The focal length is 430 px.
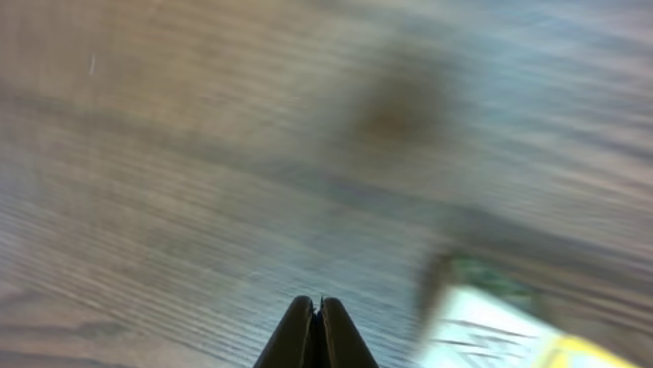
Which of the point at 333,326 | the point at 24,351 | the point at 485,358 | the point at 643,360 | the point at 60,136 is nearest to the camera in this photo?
the point at 333,326

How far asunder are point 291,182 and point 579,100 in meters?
0.103

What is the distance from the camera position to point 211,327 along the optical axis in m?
0.183

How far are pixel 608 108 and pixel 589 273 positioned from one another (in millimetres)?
56

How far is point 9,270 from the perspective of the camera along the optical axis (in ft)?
0.659

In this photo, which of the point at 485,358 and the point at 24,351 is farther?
the point at 24,351

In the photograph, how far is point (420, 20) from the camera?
146 mm

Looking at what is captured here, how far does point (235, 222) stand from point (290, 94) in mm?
55

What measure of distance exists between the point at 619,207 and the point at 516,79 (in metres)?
0.054

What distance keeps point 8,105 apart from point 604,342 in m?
0.256

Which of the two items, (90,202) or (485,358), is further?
(90,202)

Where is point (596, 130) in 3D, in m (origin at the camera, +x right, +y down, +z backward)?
(0.088, -0.017, -0.141)

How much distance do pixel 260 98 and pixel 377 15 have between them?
0.052 metres

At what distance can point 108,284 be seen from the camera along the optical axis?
191mm

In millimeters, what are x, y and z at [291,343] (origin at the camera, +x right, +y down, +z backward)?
(-6, 26, -71)

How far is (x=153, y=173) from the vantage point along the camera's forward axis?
0.177 metres

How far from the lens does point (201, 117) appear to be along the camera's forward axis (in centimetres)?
16.8

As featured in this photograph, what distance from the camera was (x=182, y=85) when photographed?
0.168 m

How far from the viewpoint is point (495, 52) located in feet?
0.470

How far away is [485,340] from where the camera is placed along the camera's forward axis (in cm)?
13.0

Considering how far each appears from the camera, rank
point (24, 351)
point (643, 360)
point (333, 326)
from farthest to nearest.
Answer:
point (24, 351)
point (643, 360)
point (333, 326)

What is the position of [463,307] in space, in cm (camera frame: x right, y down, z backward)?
(4.0, 3.6, -13.0)
